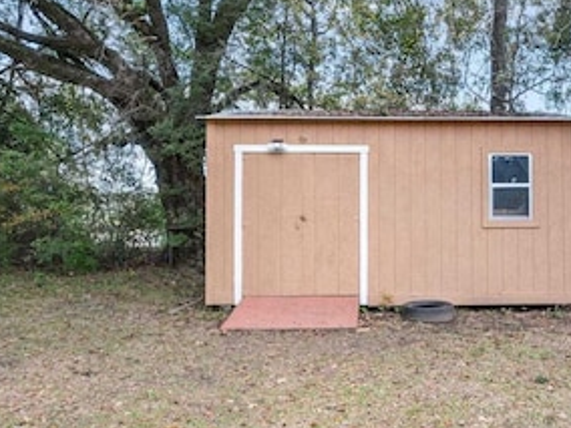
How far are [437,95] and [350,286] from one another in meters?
5.17

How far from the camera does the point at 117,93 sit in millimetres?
9797

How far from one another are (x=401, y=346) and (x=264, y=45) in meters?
7.07

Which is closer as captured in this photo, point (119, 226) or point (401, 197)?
point (401, 197)

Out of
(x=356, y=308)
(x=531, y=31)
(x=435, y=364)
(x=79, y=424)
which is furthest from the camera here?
(x=531, y=31)

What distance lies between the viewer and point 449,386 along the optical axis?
3.84 metres

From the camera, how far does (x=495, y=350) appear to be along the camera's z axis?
4.77m

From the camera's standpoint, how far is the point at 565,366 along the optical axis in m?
4.19

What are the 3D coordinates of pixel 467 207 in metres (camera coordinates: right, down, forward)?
(2.16, -0.07, 6.62)

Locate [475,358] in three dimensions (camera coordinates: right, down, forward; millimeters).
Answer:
(1560, 1184, 4537)

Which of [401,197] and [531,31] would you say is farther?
[531,31]

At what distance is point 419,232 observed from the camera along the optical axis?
21.9 feet

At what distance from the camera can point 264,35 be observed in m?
10.5

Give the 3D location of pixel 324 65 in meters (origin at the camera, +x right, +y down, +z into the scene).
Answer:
(0.77, -2.66, 10.63)

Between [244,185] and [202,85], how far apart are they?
9.15 ft

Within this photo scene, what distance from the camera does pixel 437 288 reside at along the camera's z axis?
21.8 ft

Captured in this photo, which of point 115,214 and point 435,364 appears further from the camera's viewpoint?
point 115,214

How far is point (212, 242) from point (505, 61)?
6544 mm

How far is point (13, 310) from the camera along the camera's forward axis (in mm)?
7180

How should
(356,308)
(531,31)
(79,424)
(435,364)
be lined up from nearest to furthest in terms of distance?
(79,424) → (435,364) → (356,308) → (531,31)

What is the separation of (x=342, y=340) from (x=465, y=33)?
735cm

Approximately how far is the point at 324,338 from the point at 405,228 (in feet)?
6.30

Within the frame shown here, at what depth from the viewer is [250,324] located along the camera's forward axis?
19.2ft
